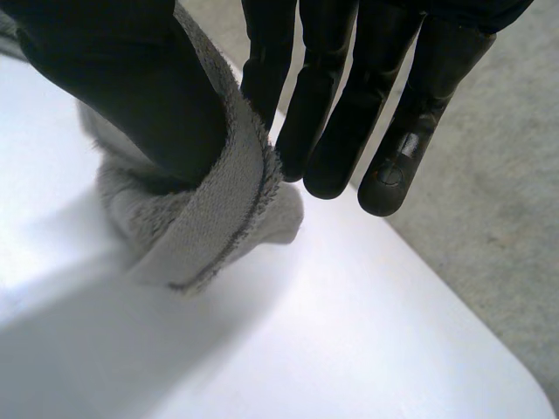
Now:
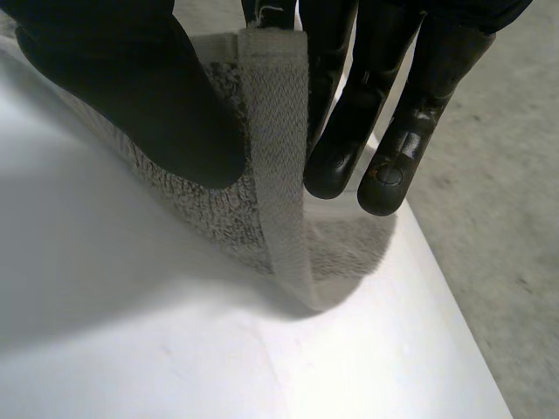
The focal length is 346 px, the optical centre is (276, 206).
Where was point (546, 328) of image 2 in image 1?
[527, 276]
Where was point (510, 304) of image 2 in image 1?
[488, 263]
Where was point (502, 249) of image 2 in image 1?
[465, 214]
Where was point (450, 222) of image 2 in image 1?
[408, 202]
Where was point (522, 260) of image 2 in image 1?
[486, 219]
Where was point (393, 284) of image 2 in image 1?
[370, 330]
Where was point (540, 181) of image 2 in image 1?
[478, 138]
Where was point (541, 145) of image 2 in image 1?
[468, 102]
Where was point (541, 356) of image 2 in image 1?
[531, 303]
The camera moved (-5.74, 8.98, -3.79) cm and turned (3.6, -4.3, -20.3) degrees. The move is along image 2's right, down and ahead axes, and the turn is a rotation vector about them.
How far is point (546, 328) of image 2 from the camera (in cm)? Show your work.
Same point in image 1: (527, 276)
Lens distortion: small
Without the rotation = (527, 276) rotated by (-3.6, 4.3, 20.3) degrees = (527, 398)
Disparity in y = 398 - 328 = 70 px
Pixels from centre = 398 - 206 = 192 px
Depth = (focal length * move down - pixels from centre * move ahead) / disparity = (346 * 8.98 - 192 * (-3.79)) / 70 = (3107.08 - (-727.68)) / 70 = 3834.76 / 70 = 54.8 cm
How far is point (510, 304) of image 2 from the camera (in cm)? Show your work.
Same point in image 1: (488, 263)
Lens distortion: small
Without the rotation = (488, 263) rotated by (-3.6, 4.3, 20.3) degrees = (490, 369)
Disparity in y = 369 - 304 = 65 px
Pixels from centre = 369 - 206 = 163 px
Depth = (focal length * move down - pixels from centre * move ahead) / disparity = (346 * 8.98 - 163 * (-3.79)) / 65 = (3107.08 - (-617.77)) / 65 = 3724.85 / 65 = 57.3 cm
